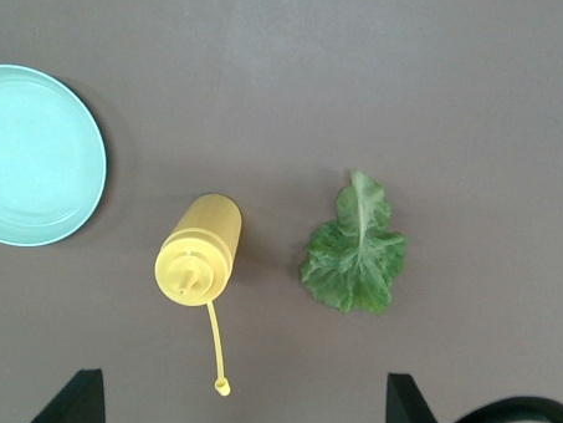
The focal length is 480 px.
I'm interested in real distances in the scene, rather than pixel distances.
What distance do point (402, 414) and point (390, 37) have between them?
456mm

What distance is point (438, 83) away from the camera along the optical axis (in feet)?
1.700

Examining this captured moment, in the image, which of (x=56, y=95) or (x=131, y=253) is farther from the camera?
(x=131, y=253)

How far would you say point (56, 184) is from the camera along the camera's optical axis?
549 mm

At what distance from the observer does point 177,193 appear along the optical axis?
21.80 inches

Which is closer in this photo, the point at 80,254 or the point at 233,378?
the point at 80,254

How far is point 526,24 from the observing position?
50.2 centimetres

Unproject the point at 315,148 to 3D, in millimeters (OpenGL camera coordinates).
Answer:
(37, 70, -538)

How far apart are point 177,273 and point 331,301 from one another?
0.239 metres

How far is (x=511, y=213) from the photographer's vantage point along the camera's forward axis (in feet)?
1.812

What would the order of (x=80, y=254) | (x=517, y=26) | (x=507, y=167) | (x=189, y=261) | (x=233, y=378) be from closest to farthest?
(x=189, y=261), (x=517, y=26), (x=507, y=167), (x=80, y=254), (x=233, y=378)

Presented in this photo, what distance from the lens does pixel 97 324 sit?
596 mm

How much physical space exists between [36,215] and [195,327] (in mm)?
230

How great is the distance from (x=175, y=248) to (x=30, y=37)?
0.309 m

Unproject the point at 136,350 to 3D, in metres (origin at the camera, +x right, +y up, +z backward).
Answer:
(-0.183, -0.174, -0.604)

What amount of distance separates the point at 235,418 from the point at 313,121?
1.289ft

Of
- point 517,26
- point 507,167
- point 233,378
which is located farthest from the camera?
point 233,378

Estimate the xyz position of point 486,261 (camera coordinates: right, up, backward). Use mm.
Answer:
(243, -60, -568)

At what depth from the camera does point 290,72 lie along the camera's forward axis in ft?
1.701

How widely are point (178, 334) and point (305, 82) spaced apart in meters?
0.339

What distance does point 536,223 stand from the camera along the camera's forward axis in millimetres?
555

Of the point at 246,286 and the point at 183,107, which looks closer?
the point at 183,107

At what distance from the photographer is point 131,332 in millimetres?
598
